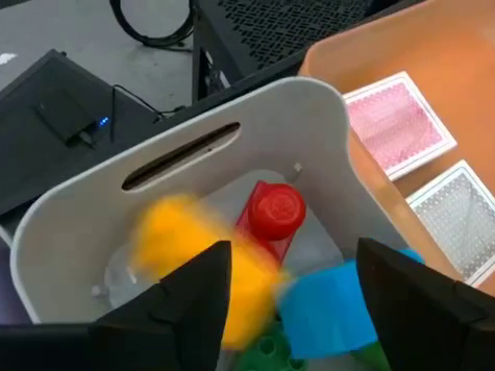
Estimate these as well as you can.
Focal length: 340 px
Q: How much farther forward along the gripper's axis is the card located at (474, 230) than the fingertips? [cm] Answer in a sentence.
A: The card located at (474, 230) lies ahead of the gripper tips, along the gripper axis, by 9.2 cm.
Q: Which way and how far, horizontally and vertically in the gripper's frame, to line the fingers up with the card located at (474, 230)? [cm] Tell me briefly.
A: It's 12.3 cm to the right and 3.9 cm down.
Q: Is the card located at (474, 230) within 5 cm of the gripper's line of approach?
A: no
